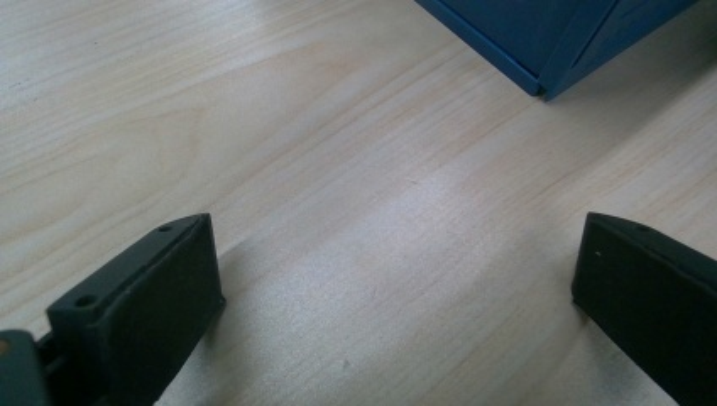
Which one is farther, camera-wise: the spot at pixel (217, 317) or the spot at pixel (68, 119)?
The spot at pixel (68, 119)
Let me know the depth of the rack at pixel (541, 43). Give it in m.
~0.113 m
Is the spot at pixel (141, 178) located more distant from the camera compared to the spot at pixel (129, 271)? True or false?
True
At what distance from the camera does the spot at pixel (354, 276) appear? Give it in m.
~0.101 m
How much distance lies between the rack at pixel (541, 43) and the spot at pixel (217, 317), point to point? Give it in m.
~0.125 m
